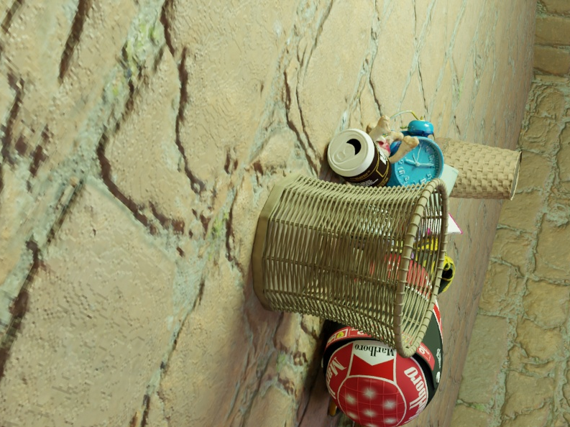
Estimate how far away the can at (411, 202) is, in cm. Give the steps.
Opposite edges: (396, 186), (414, 240)
Actual size across the view ≈ 11.4 cm
Size in the image = √((414 − 396)² + (240 − 186)²) = 57 px
Focal length ≈ 660 px
Depth = focal length × actual size ÷ size in the image = 660 × 11.4 ÷ 57 = 132.0 cm
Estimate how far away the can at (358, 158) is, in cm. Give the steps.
Opposite edges: (326, 155), (388, 155)
Actual size across the view ≈ 9.4 cm
Size in the image = 388 − 326 = 62 px
Depth = focal length × actual size ÷ size in the image = 660 × 9.4 ÷ 62 = 100.1 cm
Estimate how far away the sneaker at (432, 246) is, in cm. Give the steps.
Opposite edges: (450, 214), (438, 294)
Actual size across the view ≈ 18.9 cm
Size in the image = √((450 − 438)² + (294 − 214)²) = 81 px
Depth = focal length × actual size ÷ size in the image = 660 × 18.9 ÷ 81 = 154.0 cm
